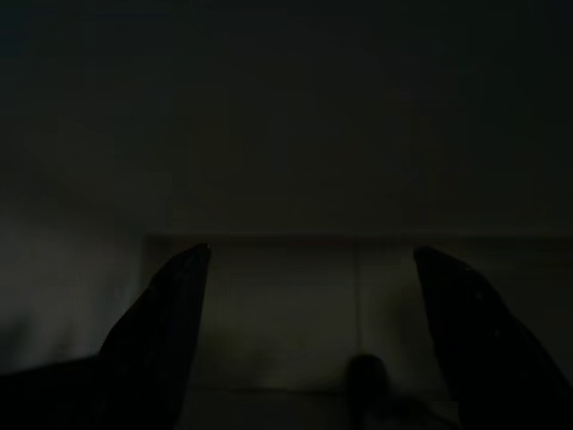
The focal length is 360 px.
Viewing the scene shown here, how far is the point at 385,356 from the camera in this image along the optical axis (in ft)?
2.066

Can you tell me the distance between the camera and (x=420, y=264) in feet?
0.354

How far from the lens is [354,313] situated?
2.154ft

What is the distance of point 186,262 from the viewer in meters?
0.092

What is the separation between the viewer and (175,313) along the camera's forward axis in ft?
0.244

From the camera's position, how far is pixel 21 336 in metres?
0.393

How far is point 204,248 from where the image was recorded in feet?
0.358

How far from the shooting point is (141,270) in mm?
665

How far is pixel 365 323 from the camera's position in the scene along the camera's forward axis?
0.649 meters
